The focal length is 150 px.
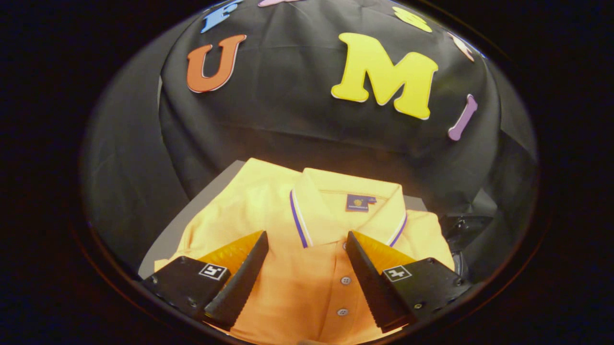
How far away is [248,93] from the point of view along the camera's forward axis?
1.421ft

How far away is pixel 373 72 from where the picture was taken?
1.093ft

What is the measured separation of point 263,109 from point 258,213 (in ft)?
1.49

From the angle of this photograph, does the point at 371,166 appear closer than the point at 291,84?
No

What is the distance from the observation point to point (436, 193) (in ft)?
2.16

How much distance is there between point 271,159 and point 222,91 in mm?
381

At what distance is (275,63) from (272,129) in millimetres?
278

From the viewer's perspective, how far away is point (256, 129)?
523mm

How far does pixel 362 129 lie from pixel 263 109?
1.149ft

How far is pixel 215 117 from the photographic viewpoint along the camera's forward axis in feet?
1.63

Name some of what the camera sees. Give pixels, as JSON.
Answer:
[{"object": "folded yellow cotton polo shirt", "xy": [307, 248]}, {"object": "small white buttons", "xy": [345, 280]}]

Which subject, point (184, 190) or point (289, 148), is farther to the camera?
point (184, 190)

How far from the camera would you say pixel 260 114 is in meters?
0.48

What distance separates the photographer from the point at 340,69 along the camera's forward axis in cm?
35.6

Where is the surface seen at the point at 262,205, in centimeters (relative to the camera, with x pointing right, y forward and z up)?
(-5.7, 16.9, -4.0)

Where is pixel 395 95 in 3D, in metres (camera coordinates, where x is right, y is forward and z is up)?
(0.270, 0.373, 0.293)

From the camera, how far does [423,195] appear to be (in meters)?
0.68
